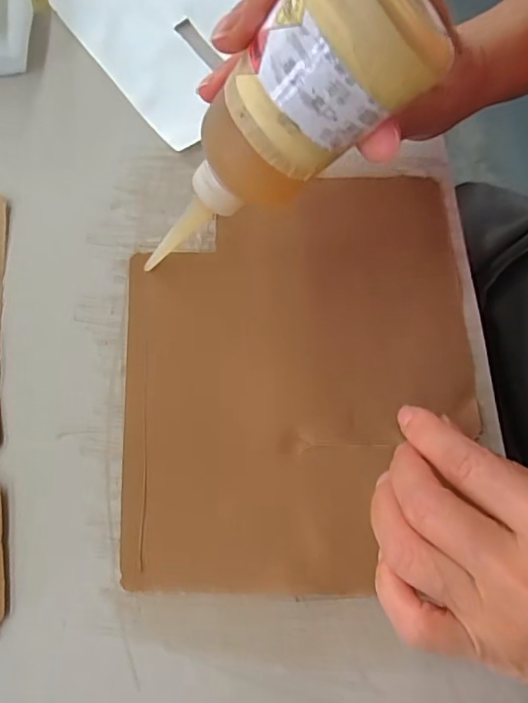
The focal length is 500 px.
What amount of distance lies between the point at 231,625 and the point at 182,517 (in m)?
0.057

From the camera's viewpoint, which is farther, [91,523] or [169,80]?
[169,80]

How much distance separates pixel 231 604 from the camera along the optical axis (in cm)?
25.1

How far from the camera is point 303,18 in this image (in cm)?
18.4

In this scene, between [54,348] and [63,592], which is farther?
[54,348]

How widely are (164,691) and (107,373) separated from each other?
0.163 metres

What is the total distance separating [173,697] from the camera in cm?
23.5

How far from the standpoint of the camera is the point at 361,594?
0.259 meters

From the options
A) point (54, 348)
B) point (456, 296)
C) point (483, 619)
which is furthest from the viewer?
point (456, 296)

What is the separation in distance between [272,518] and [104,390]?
0.376 ft

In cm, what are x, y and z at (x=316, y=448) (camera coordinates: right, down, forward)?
(2.6, 5.3, 28.1)

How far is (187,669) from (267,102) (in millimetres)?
257

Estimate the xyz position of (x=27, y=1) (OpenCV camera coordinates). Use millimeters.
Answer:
(-166, -242, 334)

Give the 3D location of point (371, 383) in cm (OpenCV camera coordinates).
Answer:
(5.7, 1.9, 29.8)

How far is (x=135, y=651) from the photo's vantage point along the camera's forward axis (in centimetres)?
23.8

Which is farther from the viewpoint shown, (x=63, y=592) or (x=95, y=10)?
(x=95, y=10)

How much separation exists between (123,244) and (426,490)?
21.5cm

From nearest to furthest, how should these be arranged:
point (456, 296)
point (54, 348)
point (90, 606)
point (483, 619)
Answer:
1. point (483, 619)
2. point (90, 606)
3. point (54, 348)
4. point (456, 296)

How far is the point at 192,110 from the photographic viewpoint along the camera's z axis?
33.7 centimetres

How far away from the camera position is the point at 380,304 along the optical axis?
317 mm

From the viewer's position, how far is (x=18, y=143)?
0.316 meters

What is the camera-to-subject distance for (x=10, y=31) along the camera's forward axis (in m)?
0.317

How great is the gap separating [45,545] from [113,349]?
0.112 meters
